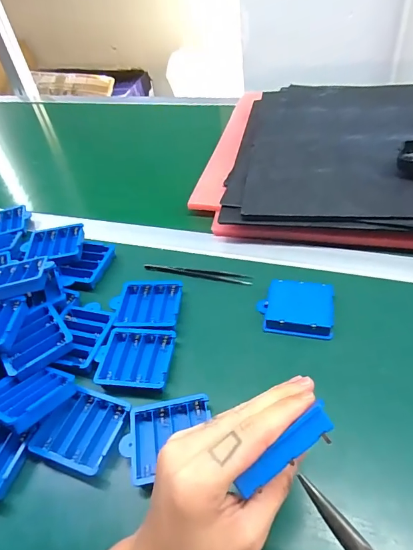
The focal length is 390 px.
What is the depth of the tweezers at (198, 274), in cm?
46.8
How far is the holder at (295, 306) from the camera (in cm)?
41.5
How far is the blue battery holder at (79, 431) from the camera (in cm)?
33.6
